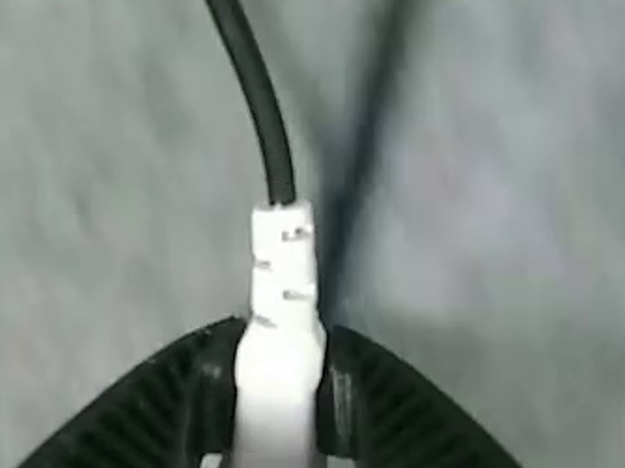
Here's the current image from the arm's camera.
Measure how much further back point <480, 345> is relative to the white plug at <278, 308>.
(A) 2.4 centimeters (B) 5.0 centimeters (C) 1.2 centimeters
(A) 2.4 centimeters
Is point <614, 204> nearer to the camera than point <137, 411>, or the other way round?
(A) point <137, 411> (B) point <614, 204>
(A) point <137, 411>
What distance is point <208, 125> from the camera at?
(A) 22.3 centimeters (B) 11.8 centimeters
(B) 11.8 centimeters
